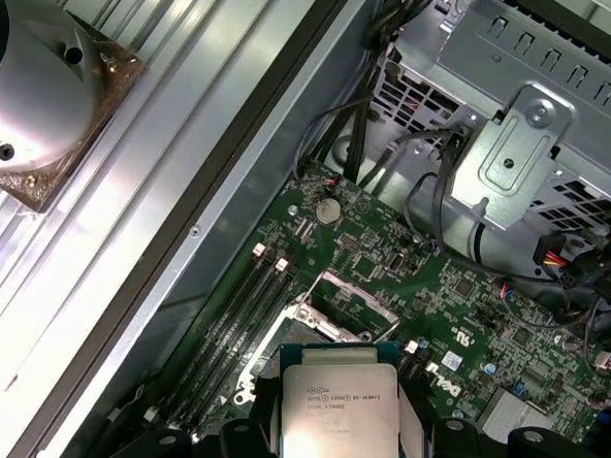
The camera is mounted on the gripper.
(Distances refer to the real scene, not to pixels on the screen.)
**From the point at (453,352), how far is the point at (194,401)? Use a full sentence.**
The point at (194,401) lies at a distance from the point at (453,352) of about 206 mm.

**depth of the point at (194,401)
Use a full sentence.**
Seen from the camera, the point at (194,401) lies at a depth of 316 mm.

**How far does the point at (315,203) sit from the point at (237,335)? Use a full sentence.**
Measured point to point, the point at (237,335) and the point at (315,203) are 120 mm apart.

**Find the real distance, not the image one, between the point at (79,327) and the point at (27,373). Use a full sentence.**
In the real scene, the point at (79,327) and the point at (27,373) are separated by 61 mm, point to point.

**In this photo, does the point at (27,373) lie less than 200 mm from the point the shot was taken from? Return a boolean.**
False

**What's the z-distance of the point at (453,352) from the camera? Use a full sentence.**
The camera is separated from the point at (453,352) by 315 mm.

